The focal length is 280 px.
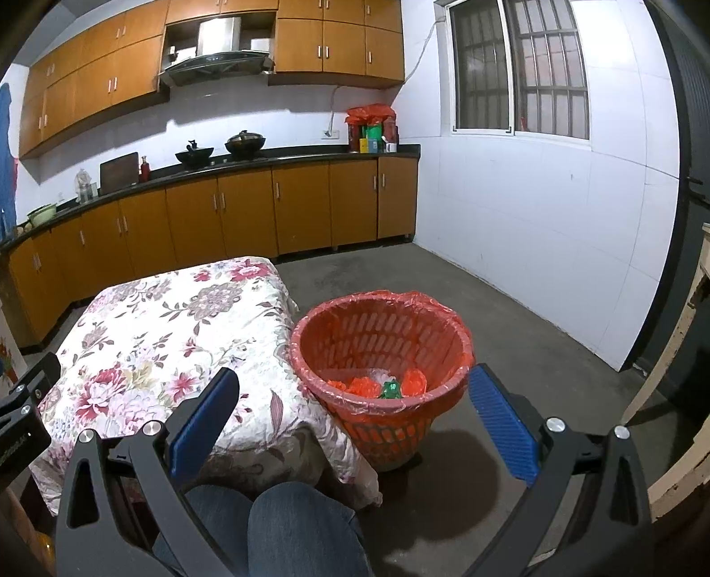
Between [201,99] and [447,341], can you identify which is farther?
[201,99]

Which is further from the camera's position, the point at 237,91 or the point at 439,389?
the point at 237,91

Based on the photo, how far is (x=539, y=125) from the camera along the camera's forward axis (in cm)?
117.1

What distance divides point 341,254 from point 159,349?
183.0 centimetres

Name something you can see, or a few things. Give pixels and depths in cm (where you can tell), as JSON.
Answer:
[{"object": "table", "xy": [167, 329], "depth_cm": 42.9}, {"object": "concrete floor", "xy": [511, 337], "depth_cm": 116.3}, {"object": "orange basket", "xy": [381, 379]}]

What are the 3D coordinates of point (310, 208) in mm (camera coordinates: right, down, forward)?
(-321, -574, 1912)

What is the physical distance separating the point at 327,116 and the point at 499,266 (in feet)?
6.26

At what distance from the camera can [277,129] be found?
6.650ft

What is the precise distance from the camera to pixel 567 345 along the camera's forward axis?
105.5cm

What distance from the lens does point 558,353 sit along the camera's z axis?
101.4cm

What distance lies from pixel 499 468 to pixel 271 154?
2504mm

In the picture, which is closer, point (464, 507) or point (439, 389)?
point (439, 389)

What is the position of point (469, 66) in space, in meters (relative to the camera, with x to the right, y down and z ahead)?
(0.871, -1.677, 1.443)

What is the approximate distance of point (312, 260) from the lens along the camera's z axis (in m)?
2.06

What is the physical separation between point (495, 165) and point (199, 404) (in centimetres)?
176.9

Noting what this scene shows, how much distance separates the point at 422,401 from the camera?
300 millimetres

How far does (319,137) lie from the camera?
2.19 meters

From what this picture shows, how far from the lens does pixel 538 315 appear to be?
1.31 metres
